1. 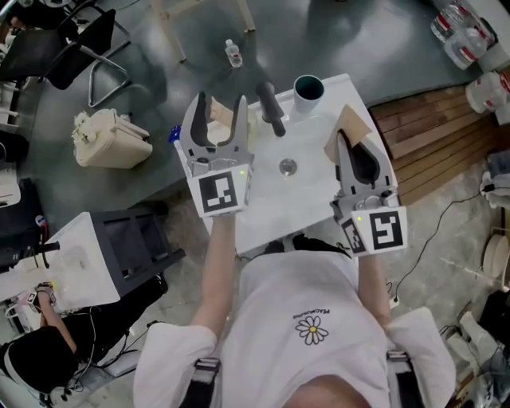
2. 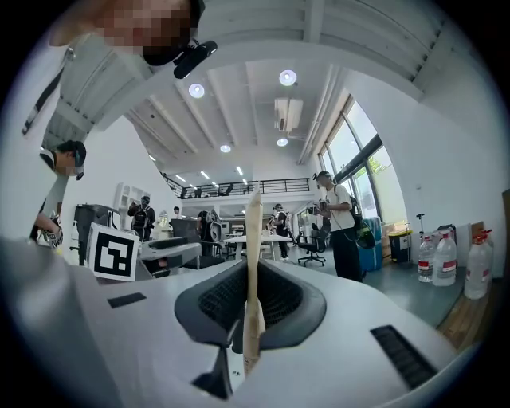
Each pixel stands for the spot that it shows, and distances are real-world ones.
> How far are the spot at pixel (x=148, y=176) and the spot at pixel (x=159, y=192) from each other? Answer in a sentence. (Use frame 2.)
From the spot at pixel (x=148, y=176) to the spot at pixel (x=159, y=192) it is 66 centimetres.
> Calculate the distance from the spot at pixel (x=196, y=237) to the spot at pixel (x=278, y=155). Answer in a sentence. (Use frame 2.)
Between the spot at pixel (x=196, y=237) and the spot at pixel (x=278, y=155), the distance is 614 centimetres.
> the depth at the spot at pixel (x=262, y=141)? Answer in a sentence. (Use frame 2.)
In camera coordinates, the spot at pixel (x=262, y=141) has a depth of 627 centimetres.
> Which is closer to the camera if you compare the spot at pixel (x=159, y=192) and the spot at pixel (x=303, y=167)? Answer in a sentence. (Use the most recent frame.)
When the spot at pixel (x=159, y=192) and the spot at pixel (x=303, y=167) are compared by distance to the camera, the closer is the spot at pixel (x=159, y=192).
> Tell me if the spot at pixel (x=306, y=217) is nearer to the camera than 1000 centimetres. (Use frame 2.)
yes
